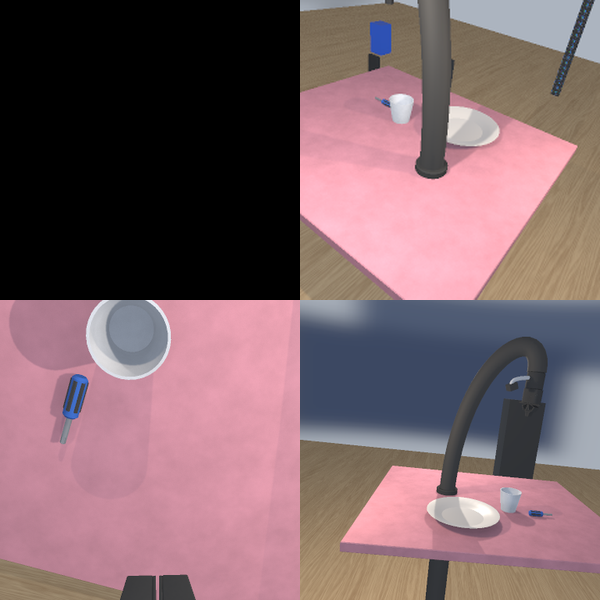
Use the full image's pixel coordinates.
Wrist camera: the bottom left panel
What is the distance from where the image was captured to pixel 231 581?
585 mm

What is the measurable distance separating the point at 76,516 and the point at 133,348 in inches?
9.70

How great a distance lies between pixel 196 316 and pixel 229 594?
1.394 feet

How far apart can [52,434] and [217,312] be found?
24.9cm

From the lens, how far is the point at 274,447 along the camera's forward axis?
49.2 cm

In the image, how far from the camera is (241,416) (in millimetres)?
474

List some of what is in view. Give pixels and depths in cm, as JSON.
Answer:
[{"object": "screwdriver", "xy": [73, 401], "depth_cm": 44.4}, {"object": "cup", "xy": [128, 337], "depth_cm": 43.1}]

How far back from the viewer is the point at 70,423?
463mm

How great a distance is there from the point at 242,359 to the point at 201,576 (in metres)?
0.334

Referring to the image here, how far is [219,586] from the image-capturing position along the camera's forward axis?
1.932 feet

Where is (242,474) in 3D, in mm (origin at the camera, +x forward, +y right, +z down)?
(508, 127, 34)

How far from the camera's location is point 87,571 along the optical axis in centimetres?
57.3

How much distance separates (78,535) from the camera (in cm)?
54.6

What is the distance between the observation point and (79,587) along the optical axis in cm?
163.2

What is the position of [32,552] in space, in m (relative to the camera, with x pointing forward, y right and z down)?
(0.558, -0.172, 0.150)
